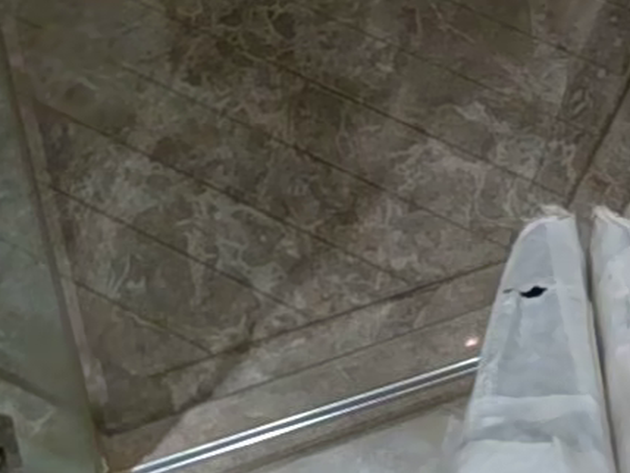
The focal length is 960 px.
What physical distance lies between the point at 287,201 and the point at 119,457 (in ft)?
0.931

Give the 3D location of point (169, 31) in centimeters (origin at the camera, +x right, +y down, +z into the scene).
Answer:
(-14.1, -20.9, 104.0)

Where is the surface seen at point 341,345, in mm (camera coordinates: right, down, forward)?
(28, 104, 916)

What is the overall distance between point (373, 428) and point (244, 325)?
6.20 inches

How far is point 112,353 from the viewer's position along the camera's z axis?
3.147ft

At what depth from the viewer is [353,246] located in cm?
93.9

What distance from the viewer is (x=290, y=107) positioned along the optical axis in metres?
0.990

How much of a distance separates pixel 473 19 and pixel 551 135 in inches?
5.87

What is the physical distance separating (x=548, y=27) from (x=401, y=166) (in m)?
0.213

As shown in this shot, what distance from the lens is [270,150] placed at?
3.219 feet

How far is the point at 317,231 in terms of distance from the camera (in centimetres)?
94.9

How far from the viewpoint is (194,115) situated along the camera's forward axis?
39.66 inches

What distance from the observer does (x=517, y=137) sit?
94.4 centimetres

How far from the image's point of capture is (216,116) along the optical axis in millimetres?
1003

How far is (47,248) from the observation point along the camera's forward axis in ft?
3.170

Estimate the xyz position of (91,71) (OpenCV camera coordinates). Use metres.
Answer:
(-0.218, -0.166, 1.044)
